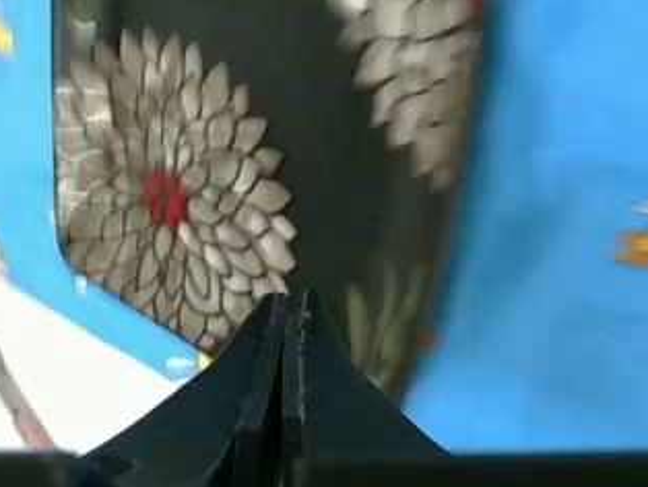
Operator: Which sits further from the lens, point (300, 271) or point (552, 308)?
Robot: Point (300, 271).
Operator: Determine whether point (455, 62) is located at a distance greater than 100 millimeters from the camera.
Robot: Yes.
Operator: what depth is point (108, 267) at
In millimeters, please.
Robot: 380 millimeters.
